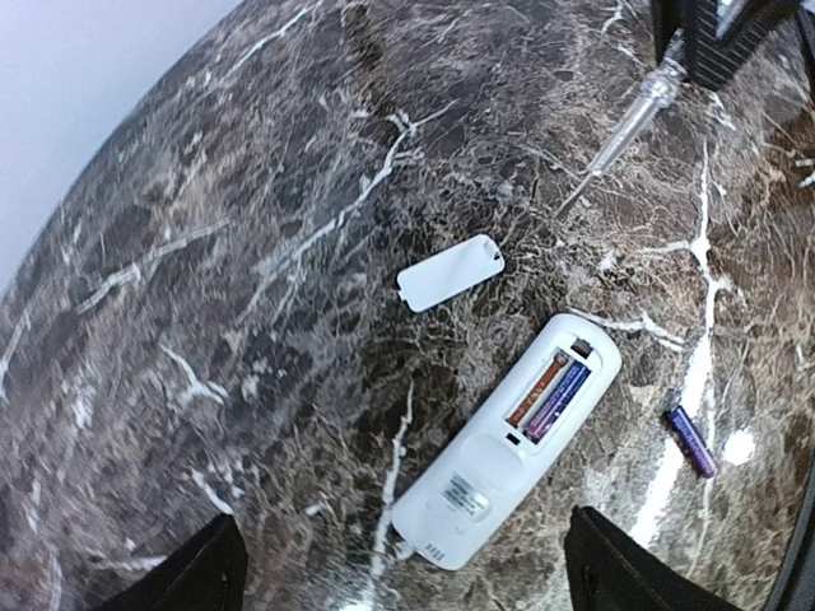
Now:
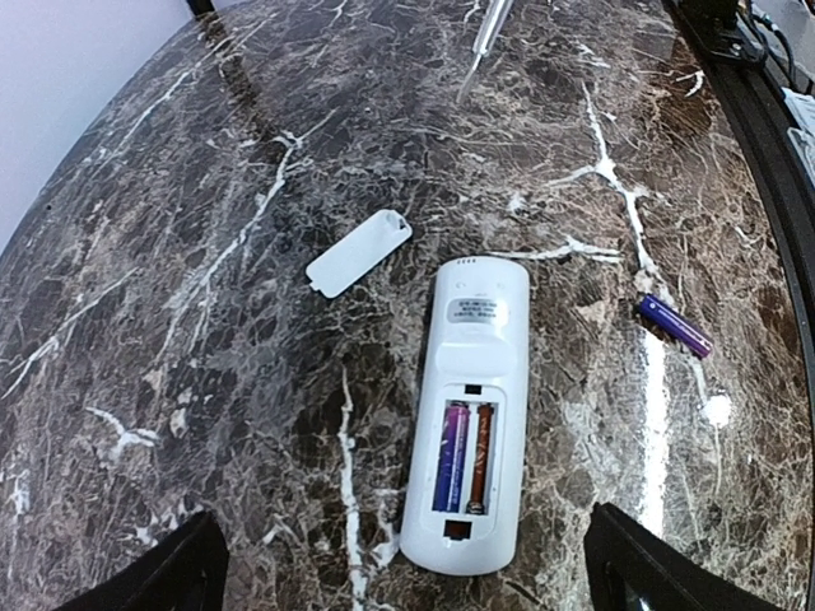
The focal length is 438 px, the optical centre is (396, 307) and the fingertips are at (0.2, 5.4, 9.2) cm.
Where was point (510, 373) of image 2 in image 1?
[558, 429]
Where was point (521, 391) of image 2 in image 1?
[560, 447]
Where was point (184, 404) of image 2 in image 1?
[258, 372]
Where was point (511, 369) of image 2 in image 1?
[561, 426]
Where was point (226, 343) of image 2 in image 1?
[307, 325]
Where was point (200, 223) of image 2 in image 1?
[300, 191]
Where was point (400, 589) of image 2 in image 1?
[409, 581]
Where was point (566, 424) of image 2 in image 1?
[584, 488]
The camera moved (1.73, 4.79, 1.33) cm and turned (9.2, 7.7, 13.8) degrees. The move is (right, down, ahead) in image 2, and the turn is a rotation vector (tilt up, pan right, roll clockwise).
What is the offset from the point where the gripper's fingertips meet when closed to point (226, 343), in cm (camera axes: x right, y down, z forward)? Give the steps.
Same point in image 1: (307, 325)
Lens distortion: small
With the camera's turn undone = (307, 325) rotated by (-9.2, -7.7, -13.8) degrees = (257, 428)
Shift in y = 428 - 343 = 85 px
Pixels from centre = 428 - 307 = 121 px
Depth = (focal length * move down - pixels from centre * move ahead) / shift = (438 * 4.79 - 121 * 1.33) / 85 = (2098.02 - 160.93) / 85 = 1937.09 / 85 = 22.8 cm
Right of the camera: about -9.4 cm
Down from the camera: about 2.0 cm
From the fingertips = (right, down, depth) - fingertips = (-9.4, 2.0, 22.8) - (0.2, 5.4, 9.2) = (-9.6, -3.4, 13.6) cm
Between the fingers? no
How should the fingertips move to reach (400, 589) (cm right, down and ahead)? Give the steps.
Same point in image 1: (409, 581)
Lens distortion: too large to triangulate
Estimated depth: about 15.6 cm
Right of the camera: about 0.2 cm
Down from the camera: about 11.7 cm
From the fingertips = (right, down, depth) - fingertips = (0.2, 11.7, 15.6) - (0.2, 5.4, 9.2) = (0.0, 6.3, 6.4) cm
Between the fingers? no
